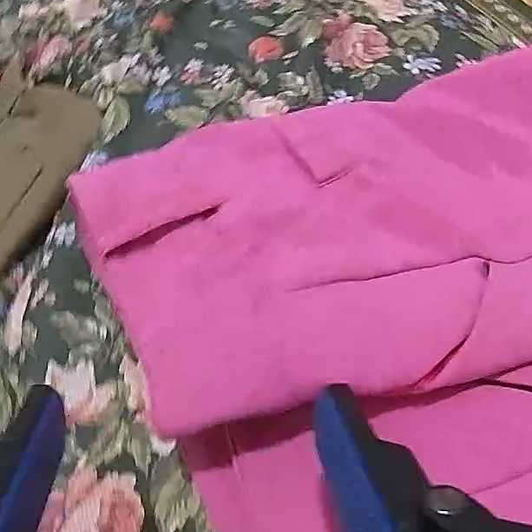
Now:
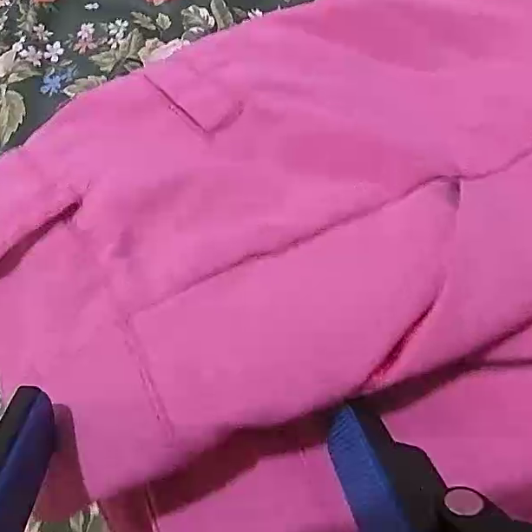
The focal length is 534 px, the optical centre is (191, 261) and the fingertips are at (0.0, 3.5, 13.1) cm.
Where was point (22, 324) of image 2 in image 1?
[158, 287]
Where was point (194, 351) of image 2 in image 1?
[300, 335]
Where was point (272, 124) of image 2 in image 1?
[367, 188]
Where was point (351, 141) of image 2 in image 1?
[419, 218]
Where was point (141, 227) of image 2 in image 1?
[264, 238]
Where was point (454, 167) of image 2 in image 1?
[488, 252]
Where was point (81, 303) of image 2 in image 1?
[213, 282]
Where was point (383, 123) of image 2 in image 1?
[442, 211]
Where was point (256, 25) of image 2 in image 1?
[357, 108]
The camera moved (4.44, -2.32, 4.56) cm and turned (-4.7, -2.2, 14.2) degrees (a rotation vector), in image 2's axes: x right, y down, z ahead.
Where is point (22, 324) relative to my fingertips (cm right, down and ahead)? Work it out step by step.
Same point in image 1: (158, 287)
Lens distortion: small
Without the rotation = (158, 287) rotated by (4.7, 2.2, -14.2) degrees = (180, 248)
Parallax in x = 180 - 22 = 158 px
Pixels from centre = 180 - 191 = -11 px
Depth = (focal length * move right - pixels from centre * move ahead) / parallax = (534 * 4.44 - (-11) * 4.56) / 158 = (2370.96 - (-50.16)) / 158 = 2421.12 / 158 = 15.3 cm
Right of the camera ~ -5.0 cm
Down from the camera ~ 1.9 cm
From the fingertips = (right, down, depth) - fingertips = (-5.0, 1.9, 15.3) - (0.0, 3.5, 13.1) = (-5.0, -1.6, 2.2) cm
Would closing now pinch that exact spot? no
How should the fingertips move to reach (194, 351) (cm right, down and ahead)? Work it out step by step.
Same point in image 1: (300, 335)
Lens distortion: small
Without the rotation = (300, 335) rotated by (4.7, 2.2, -14.2) degrees = (330, 260)
Parallax in x = 330 - 194 = 136 px
Pixels from centre = 330 - 191 = 139 px
Depth = (focal length * move right - pixels from centre * move ahead) / parallax = (534 * 4.44 - 139 * 4.56) / 136 = (2370.96 - 633.84) / 136 = 1737.12 / 136 = 12.8 cm
Right of the camera = (x - centre x) * depth / focal length = (194 - 191) * 12.8 / 534 = 0.1 cm
Down from the camera = (y - centre y) * depth / focal length = (351 - 261) * 12.8 / 534 = 2.2 cm
From the fingertips = (right, down, depth) - fingertips = (0.1, 2.2, 12.8) - (0.0, 3.5, 13.1) = (0.1, -1.3, -0.3) cm
Would closing now pinch that exact spot? maybe
